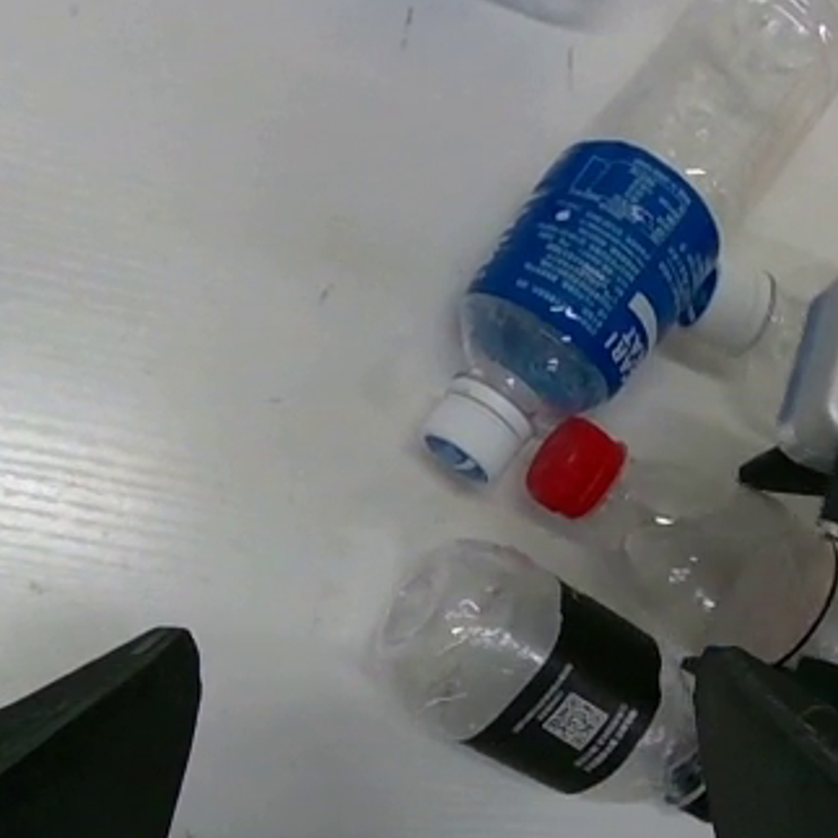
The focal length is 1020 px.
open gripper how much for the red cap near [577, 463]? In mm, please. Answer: 27 mm
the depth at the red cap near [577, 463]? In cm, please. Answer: 33.1 cm
